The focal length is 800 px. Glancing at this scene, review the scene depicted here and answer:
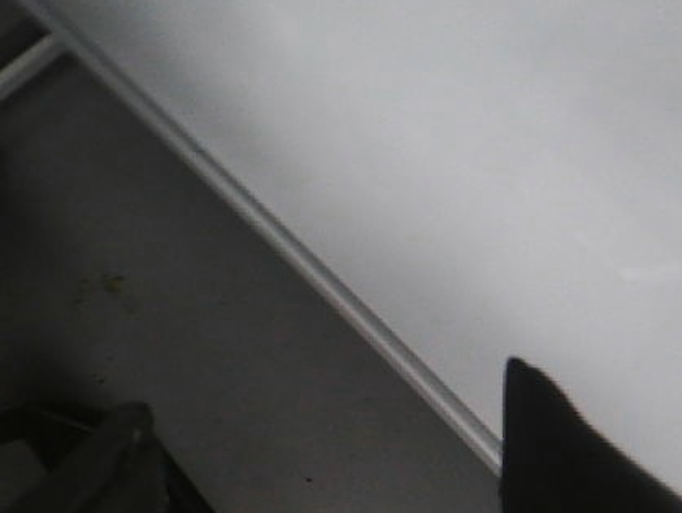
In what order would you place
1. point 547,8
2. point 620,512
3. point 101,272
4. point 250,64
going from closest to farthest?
point 620,512
point 547,8
point 250,64
point 101,272

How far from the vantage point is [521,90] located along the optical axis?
317 millimetres

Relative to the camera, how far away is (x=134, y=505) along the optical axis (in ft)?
0.320

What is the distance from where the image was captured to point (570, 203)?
1.058 feet

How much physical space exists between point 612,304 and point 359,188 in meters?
0.132

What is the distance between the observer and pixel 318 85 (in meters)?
0.386

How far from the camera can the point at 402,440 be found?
1.057 metres

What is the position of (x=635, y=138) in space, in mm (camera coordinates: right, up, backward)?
(107, 43, -295)

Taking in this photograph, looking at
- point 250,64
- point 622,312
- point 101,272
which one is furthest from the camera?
point 101,272

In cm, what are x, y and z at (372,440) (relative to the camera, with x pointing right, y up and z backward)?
(4.1, -24.0, -106.0)

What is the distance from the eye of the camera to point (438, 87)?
1.123 ft

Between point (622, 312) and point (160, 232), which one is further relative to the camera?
point (160, 232)

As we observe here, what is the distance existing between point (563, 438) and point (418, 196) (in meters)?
0.282

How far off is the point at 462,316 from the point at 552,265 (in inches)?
2.38

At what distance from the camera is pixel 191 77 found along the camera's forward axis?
44.6 centimetres

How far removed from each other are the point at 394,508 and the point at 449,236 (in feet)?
2.423

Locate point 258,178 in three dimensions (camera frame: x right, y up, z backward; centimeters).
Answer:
(-4.6, 4.3, -44.5)

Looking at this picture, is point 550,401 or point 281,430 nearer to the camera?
point 550,401

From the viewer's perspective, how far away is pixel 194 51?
43.4 centimetres

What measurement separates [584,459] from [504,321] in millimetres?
283

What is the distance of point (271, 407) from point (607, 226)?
82.2 centimetres

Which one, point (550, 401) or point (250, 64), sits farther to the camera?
point (250, 64)

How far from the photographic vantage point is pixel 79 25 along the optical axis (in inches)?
19.47
